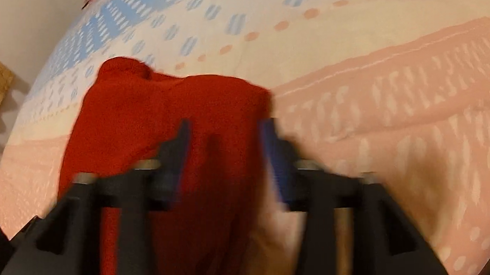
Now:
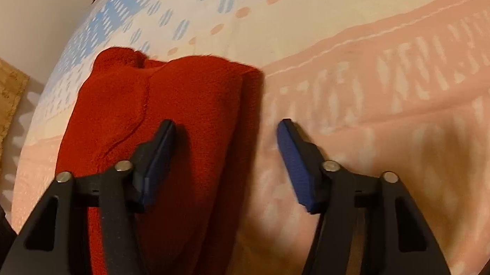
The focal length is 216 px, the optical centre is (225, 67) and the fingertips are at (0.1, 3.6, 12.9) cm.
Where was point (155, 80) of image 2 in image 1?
[172, 94]
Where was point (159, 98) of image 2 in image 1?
[177, 111]
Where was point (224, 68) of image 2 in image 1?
[244, 88]
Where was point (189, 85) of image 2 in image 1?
[210, 100]
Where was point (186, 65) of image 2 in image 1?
[206, 83]
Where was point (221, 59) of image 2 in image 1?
[241, 80]
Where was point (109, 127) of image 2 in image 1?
[123, 133]
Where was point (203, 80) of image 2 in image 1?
[225, 99]
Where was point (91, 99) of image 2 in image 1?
[99, 106]
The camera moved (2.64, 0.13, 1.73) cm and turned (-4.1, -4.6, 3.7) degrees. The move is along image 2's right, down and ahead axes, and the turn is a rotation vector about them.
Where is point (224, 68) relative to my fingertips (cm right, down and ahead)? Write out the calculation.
Same point in image 1: (244, 88)
Lens distortion: small
Corrected for the turn = (244, 88) rotated by (4.1, 4.6, -3.7) degrees = (262, 71)
Shift in x = 262 - 224 = 38 px
Pixels from centre = 262 - 225 = 37 px
Depth = (focal length · move right - pixels from centre · move ahead) / shift = (216 · 2.64 - 37 · 1.73) / 38 = (570.24 - 64.01) / 38 = 506.23 / 38 = 13.3 cm
Right of the camera = (x - centre x) · depth / focal length = (224 - 225) · 13.3 / 216 = -0.1 cm
Down from the camera = (y - centre y) · depth / focal length = (68 - 67) · 13.3 / 216 = 0.1 cm
From the fingertips = (right, down, depth) - fingertips = (-0.1, 0.1, 13.3) - (0.1, 3.6, 12.9) = (-0.2, -3.5, 0.4) cm
Between the fingers? no
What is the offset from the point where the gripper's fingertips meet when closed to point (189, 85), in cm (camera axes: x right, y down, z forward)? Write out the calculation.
Same point in image 1: (210, 100)
Lens distortion: small
Corrected for the turn = (210, 100) rotated by (4.1, 4.6, -3.7) degrees = (229, 85)
Shift in x = 229 - 189 = 40 px
Pixels from centre = 229 - 225 = 4 px
Depth = (focal length · move right - pixels from centre · move ahead) / shift = (216 · 2.64 - 4 · 1.73) / 40 = (570.24 - 6.92) / 40 = 563.32 / 40 = 14.1 cm
Right of the camera = (x - centre x) · depth / focal length = (189 - 225) · 14.1 / 216 = -2.3 cm
Down from the camera = (y - centre y) · depth / focal length = (85 - 67) · 14.1 / 216 = 1.2 cm
From the fingertips = (right, down, depth) - fingertips = (-2.3, 1.2, 14.1) - (0.1, 3.6, 12.9) = (-2.4, -2.4, 1.2) cm
Between the fingers? no
